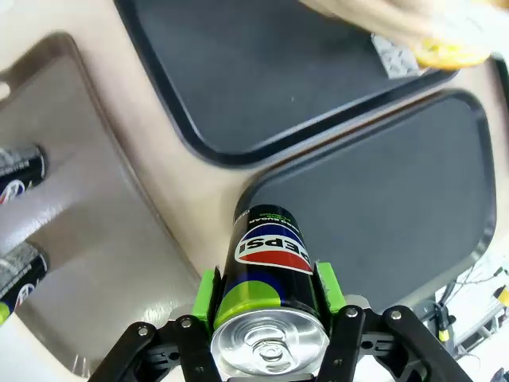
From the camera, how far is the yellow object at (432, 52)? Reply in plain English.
18.7 cm, roughly.
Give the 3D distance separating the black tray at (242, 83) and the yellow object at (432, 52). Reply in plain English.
About 17.2 cm apart.
